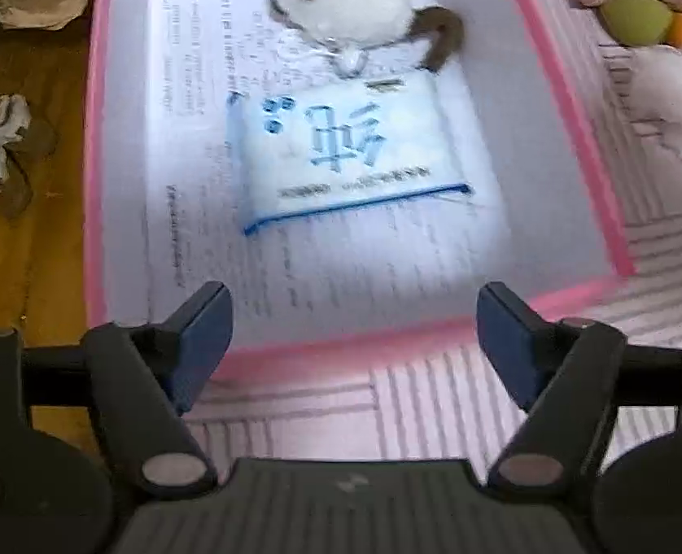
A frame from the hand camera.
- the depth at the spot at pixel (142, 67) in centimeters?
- about 33.1 cm
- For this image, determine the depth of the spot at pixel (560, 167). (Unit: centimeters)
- about 25.3 cm
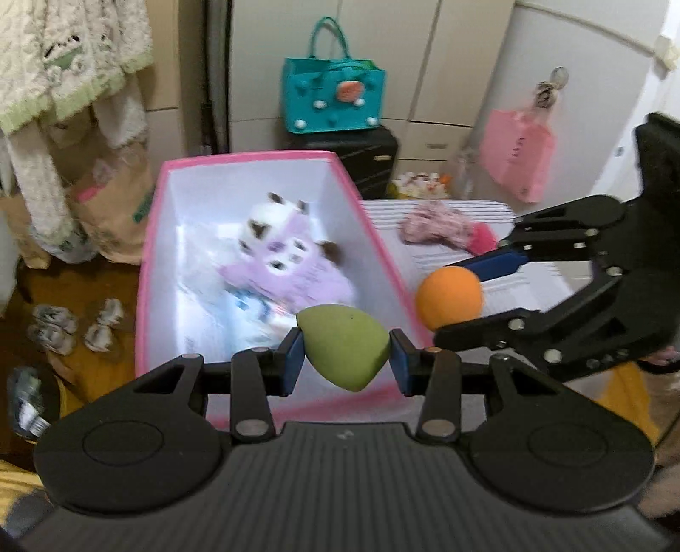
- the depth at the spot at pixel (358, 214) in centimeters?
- about 30.9 cm
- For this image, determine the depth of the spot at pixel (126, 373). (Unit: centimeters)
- about 80.3 cm
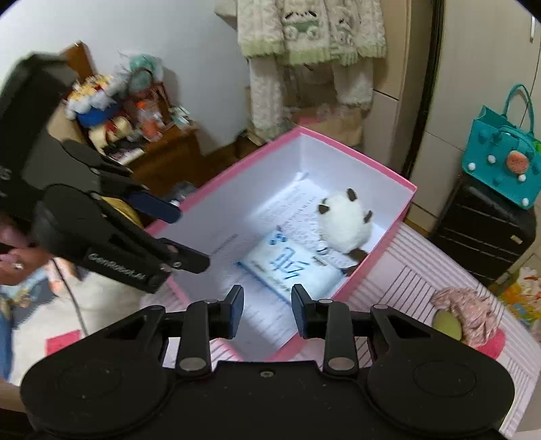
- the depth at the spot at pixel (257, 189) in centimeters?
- about 37.7 cm
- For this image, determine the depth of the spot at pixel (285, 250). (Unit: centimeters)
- about 33.8 cm
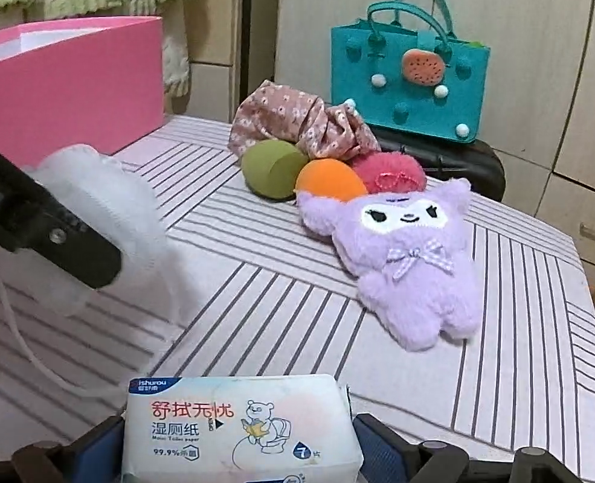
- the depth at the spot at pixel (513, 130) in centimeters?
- about 92.7 cm
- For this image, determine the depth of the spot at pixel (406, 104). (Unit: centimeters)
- about 82.3 cm
